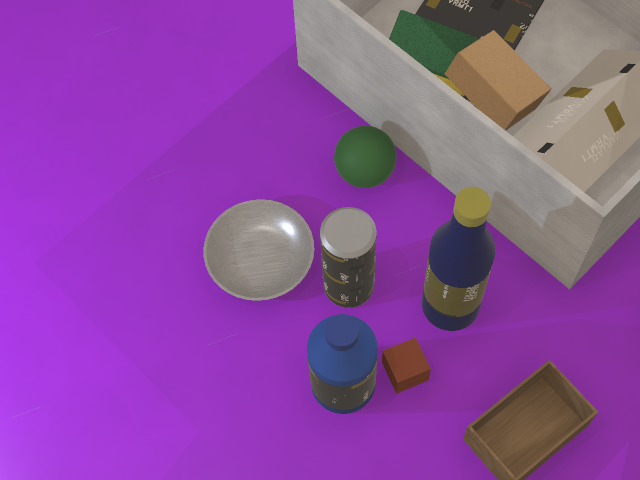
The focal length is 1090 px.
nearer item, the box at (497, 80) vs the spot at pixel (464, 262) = spot at pixel (464, 262)
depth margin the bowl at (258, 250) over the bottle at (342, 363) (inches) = 7.1
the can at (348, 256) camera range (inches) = 39.7
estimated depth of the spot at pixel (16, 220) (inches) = 46.5
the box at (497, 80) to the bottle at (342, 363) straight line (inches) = 14.4
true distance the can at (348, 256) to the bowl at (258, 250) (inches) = 6.8
